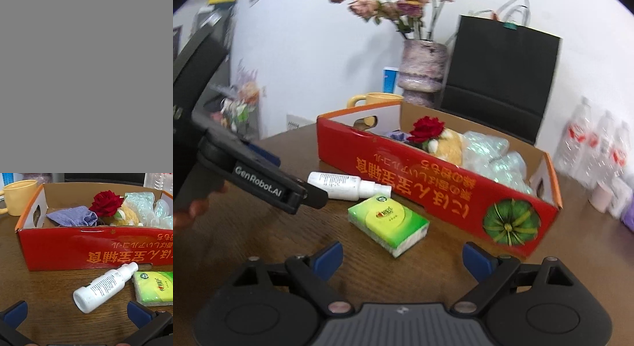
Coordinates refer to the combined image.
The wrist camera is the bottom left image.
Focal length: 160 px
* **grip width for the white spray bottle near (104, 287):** 1.1in.
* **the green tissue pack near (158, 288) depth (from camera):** 6.8in.
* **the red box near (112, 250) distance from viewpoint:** 8.0in.
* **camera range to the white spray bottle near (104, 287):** 6.6in.
